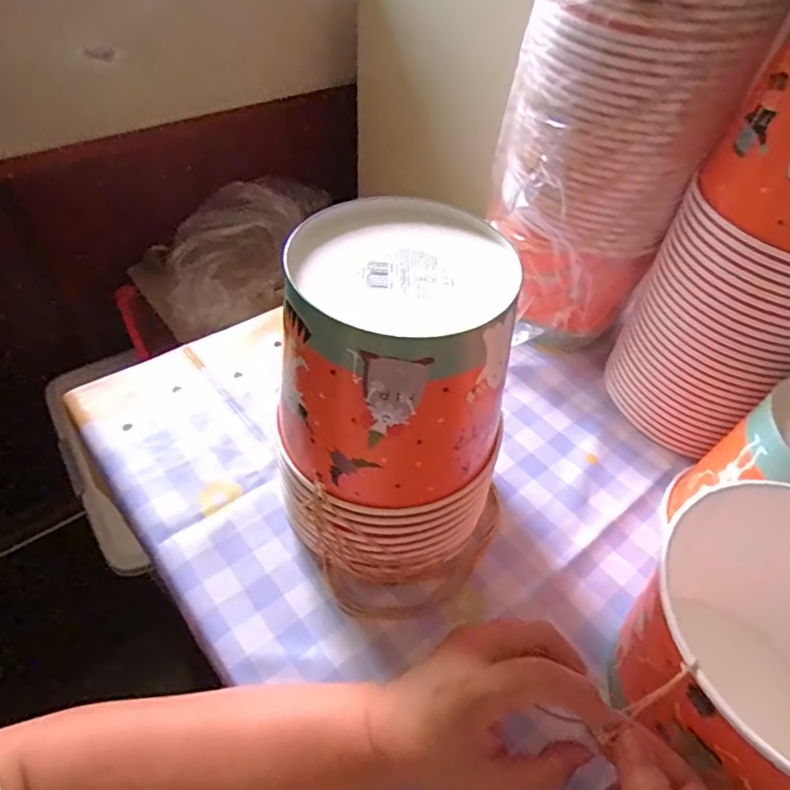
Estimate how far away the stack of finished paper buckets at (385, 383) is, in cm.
38.8
